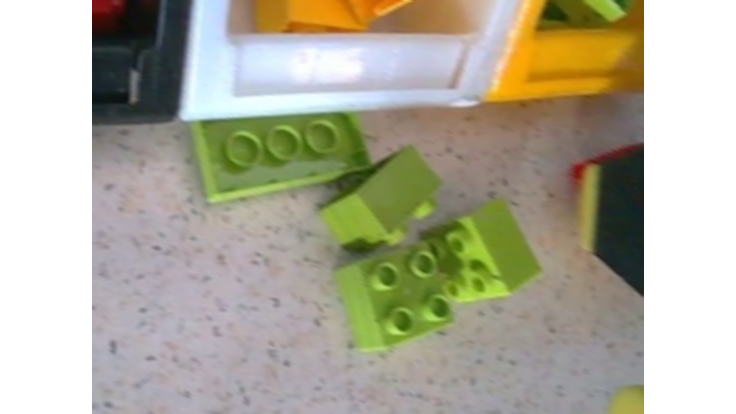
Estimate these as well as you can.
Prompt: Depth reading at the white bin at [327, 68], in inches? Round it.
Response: 9

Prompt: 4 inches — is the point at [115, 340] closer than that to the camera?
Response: Nope.

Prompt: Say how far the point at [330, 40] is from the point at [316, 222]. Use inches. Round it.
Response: 3

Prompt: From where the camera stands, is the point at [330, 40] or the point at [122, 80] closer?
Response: point at [122, 80]

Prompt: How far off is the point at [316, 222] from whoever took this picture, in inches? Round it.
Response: 10

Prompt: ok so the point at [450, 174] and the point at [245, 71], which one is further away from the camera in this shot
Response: point at [450, 174]

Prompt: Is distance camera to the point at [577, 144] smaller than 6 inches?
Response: Nope.

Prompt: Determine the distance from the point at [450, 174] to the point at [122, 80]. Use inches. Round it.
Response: 6

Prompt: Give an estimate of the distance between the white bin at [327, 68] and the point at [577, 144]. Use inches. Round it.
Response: 6

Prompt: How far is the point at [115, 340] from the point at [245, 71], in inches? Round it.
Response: 4

